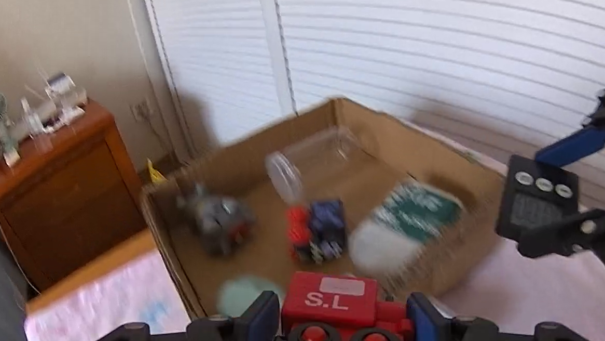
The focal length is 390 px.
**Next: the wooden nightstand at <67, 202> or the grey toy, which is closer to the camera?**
grey toy

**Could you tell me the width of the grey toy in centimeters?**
5.3

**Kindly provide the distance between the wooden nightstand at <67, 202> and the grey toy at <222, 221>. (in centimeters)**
86.9

